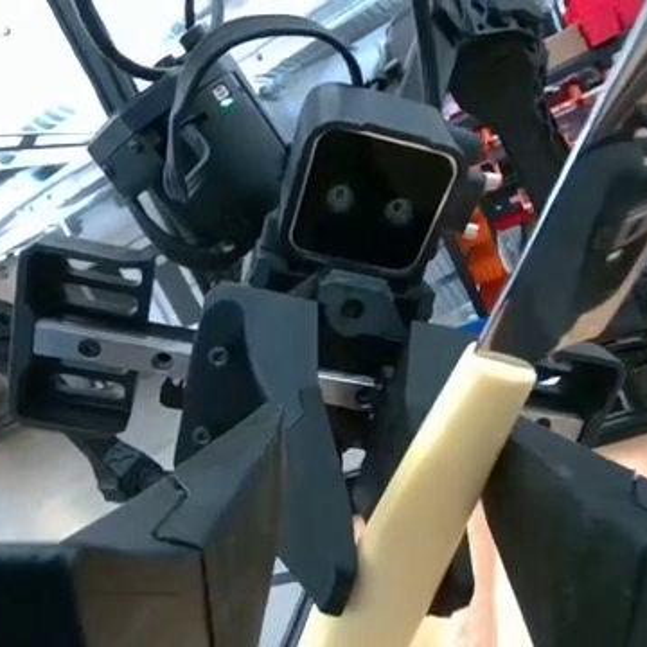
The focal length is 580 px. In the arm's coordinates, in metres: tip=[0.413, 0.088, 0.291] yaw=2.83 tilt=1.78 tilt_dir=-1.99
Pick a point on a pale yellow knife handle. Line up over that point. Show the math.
Pale yellow knife handle: at (412, 536)
Going straight down, the gripper lands at: (444, 563)
Gap right in the image ≈ -0.002 m
Gap up in the image ≈ -0.013 m (measured parallel to the ground, though from here the point appears above the landing spot)
Image right, in the arm's axes = (cos(yaw), sin(yaw)) = (cos(2.83), sin(2.83)) = (-0.952, 0.307)
Image up, in the arm's axes = (-sin(yaw), cos(yaw)) = (-0.307, -0.952)
Move = gap right × image right + gap up × image up = -0.002 × (-0.952, 0.307) + (-0.013) × (-0.307, -0.952) = (0.006, 0.012) m
New position = tip + move = (0.413, 0.088) + (0.006, 0.012) = (0.419, 0.100) m
Distance to move = √(0.006² + 0.012²) = 0.013 m
Lined up to begin with (within 0.02 m)? 0.013 < 0.02, so yes
